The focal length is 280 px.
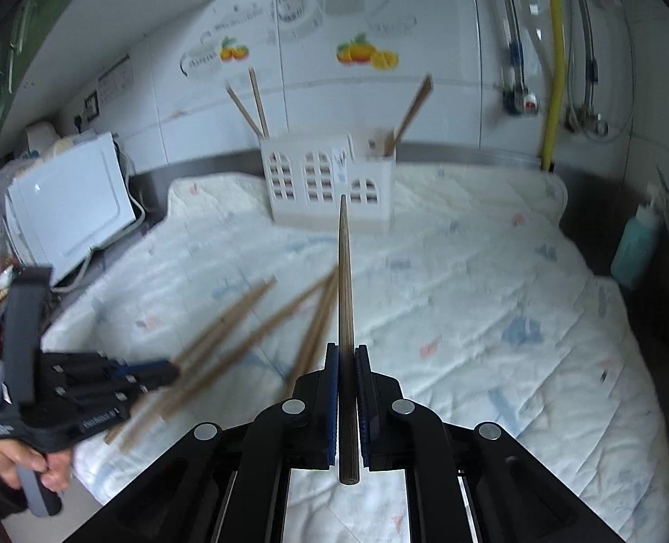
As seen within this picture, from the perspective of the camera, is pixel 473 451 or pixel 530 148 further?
pixel 530 148

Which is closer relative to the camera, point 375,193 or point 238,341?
point 238,341

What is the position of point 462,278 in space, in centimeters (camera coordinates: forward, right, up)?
(29.3, 14.3, -0.7)

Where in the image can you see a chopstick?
(345, 268)

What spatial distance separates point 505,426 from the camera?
0.484ft

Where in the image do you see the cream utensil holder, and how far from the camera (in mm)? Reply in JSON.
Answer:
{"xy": [330, 190], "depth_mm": 377}

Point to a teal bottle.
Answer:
[633, 250]

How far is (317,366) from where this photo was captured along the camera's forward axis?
0.700ft

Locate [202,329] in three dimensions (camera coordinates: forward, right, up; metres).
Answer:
(0.260, -0.134, -0.057)

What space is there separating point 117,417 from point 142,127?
685 millimetres

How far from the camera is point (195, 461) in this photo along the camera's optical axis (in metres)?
0.053

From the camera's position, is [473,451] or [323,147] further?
[323,147]

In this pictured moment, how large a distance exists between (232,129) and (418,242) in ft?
1.349

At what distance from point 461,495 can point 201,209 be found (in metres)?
0.610

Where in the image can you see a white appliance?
[73,204]

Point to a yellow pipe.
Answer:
[559,70]

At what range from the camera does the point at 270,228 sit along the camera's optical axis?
1.440 feet

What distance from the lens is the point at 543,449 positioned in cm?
12.4

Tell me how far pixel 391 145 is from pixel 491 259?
0.191 meters

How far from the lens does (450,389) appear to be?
18.3 centimetres

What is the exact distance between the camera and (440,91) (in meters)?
0.359

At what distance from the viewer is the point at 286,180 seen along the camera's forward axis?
39.4 cm
